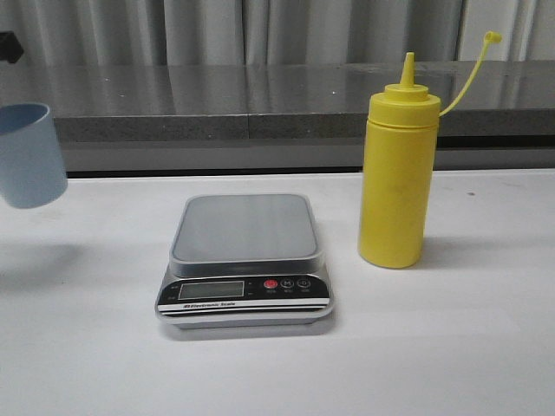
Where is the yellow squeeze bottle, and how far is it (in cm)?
(399, 163), 38.1 cm
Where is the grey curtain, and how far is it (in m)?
(185, 32), 1.179 m
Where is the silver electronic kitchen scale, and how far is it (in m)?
(246, 273), 0.378 m
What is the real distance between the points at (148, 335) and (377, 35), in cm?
116.3
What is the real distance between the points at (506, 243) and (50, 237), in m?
0.511
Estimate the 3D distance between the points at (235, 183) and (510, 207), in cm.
37.3
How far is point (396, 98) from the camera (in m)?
0.375
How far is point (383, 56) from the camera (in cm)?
125.0
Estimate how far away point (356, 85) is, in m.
1.251
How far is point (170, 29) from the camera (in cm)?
117.7
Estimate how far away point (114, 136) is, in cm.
63.5
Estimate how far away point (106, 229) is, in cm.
50.8
